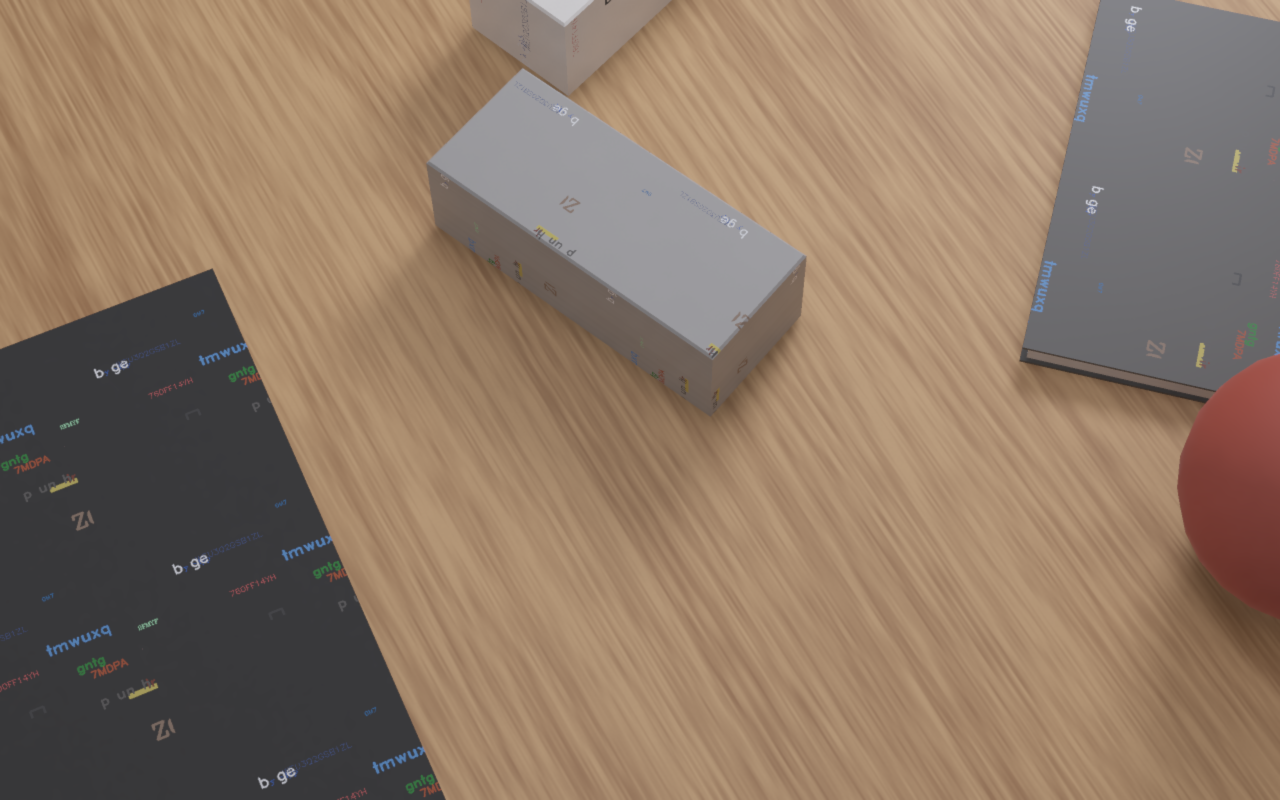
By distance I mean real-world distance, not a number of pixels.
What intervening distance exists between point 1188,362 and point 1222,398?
61 millimetres

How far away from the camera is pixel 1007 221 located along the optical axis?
79.9 centimetres

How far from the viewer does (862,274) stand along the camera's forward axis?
0.790 m

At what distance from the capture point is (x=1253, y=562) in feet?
2.251

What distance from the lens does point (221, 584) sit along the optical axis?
70.8 cm

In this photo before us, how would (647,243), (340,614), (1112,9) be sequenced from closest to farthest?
1. (340,614)
2. (647,243)
3. (1112,9)

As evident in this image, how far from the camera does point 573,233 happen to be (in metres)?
0.753

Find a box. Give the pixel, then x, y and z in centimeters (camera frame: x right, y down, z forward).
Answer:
[617,240], at (-0.7, -4.9, 75.2)

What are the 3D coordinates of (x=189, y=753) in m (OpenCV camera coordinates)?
(-0.126, 0.099, 0.683)

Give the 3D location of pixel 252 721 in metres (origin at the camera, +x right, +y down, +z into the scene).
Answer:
(-0.109, 0.091, 0.687)

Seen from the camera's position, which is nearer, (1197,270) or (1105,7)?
(1197,270)

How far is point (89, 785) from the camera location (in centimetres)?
67.9

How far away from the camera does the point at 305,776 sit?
679 millimetres

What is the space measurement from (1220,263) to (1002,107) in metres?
0.094

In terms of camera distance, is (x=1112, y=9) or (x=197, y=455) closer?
(x=197, y=455)

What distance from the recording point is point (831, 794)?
705mm

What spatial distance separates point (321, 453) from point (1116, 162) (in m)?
0.276

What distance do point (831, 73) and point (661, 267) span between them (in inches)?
4.81
